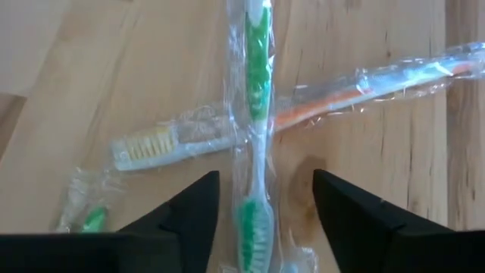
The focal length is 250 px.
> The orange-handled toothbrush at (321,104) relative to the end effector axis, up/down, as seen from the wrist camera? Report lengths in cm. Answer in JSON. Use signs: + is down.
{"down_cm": -2.6}
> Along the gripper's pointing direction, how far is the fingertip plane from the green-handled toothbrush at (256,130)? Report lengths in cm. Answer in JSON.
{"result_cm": 2.0}
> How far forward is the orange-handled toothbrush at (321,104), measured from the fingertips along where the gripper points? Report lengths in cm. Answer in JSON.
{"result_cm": 3.1}
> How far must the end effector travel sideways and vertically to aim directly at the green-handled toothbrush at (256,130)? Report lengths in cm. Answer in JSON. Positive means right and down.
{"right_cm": -0.6, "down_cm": -1.5}
